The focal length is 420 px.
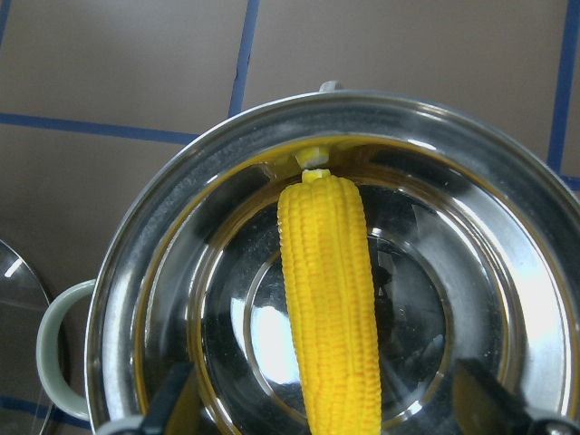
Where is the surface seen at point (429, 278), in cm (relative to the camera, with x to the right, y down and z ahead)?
(8.8, 3.8, 26.8)

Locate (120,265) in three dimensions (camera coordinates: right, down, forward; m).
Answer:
(-0.082, 0.023, 0.203)

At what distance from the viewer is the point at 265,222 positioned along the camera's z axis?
0.27 meters

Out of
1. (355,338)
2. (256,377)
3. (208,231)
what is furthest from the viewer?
(256,377)

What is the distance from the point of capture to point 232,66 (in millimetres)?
342

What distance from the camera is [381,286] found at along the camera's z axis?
0.27 meters

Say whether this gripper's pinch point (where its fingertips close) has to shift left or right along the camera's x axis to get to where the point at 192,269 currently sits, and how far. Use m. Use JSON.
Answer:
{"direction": "left", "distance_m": 0.070}

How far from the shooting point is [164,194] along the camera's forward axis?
0.683ft

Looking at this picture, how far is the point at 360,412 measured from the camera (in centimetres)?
21.8

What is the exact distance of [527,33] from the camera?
12.21 inches

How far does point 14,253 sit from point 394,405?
32.8 centimetres

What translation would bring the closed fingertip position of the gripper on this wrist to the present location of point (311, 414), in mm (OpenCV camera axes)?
(-1, 47, 66)

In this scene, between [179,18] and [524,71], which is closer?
[524,71]

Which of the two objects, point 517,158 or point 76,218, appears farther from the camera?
point 76,218

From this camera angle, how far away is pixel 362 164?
0.786 feet

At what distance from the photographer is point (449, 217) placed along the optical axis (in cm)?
24.8

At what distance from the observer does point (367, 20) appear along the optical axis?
0.33 m

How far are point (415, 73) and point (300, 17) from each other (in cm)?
10.3

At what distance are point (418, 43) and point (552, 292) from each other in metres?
0.21

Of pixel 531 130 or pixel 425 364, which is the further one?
pixel 531 130

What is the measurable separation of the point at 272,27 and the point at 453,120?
7.90 inches

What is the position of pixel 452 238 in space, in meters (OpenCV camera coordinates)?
(0.097, 0.012, 0.252)

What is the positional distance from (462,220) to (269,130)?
0.12 m

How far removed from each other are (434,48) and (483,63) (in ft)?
0.12

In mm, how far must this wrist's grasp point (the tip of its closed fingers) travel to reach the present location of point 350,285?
67

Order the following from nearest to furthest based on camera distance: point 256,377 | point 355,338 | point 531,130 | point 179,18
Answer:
point 355,338 < point 256,377 < point 531,130 < point 179,18

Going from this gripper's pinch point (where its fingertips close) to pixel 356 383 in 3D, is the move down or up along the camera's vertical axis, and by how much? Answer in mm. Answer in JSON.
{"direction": "down", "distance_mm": 27}
